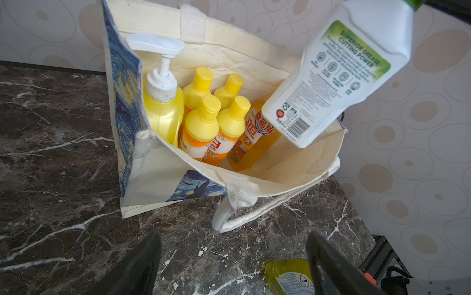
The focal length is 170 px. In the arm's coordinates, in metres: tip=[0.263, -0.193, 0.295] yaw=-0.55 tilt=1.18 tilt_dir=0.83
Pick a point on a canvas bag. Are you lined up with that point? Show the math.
Canvas bag: at (265, 68)
Going straight down, the gripper lands at: (168, 273)
Error right in the picture ≈ 0.077 m
Error up in the picture ≈ 0.280 m
Picture right, in the arm's axes = (cos(yaw), sin(yaw)) = (cos(-0.55), sin(-0.55)) = (0.853, -0.523)
Picture up, in the arm's axes = (-sin(yaw), cos(yaw)) = (0.523, 0.853)
Move = error right × picture right + error up × picture up = 0.077 × (0.853, -0.523) + 0.280 × (0.523, 0.853) = (0.212, 0.199) m
New position = tip + move = (0.263, -0.193) + (0.212, 0.199) = (0.475, 0.006) m
Distance to move = √(0.212² + 0.199²) = 0.291 m
Lined up (within 0.02 m)? 0.291 ≥ 0.02, so no
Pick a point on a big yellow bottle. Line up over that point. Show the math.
Big yellow bottle: at (231, 116)
Going straight down, the gripper lands at: (168, 273)
Error right in the picture ≈ 0.027 m
Error up in the picture ≈ 0.181 m
Picture right, in the arm's axes = (cos(yaw), sin(yaw)) = (cos(-0.55), sin(-0.55)) = (0.853, -0.523)
Picture up, in the arm's axes = (-sin(yaw), cos(yaw)) = (0.523, 0.853)
Move = error right × picture right + error up × picture up = 0.027 × (0.853, -0.523) + 0.181 × (0.523, 0.853) = (0.118, 0.140) m
New position = tip + move = (0.263, -0.193) + (0.118, 0.140) = (0.381, -0.053) m
Distance to move = √(0.118² + 0.140²) = 0.183 m
Lined up before moving (within 0.02 m)? 0.183 ≥ 0.02, so no
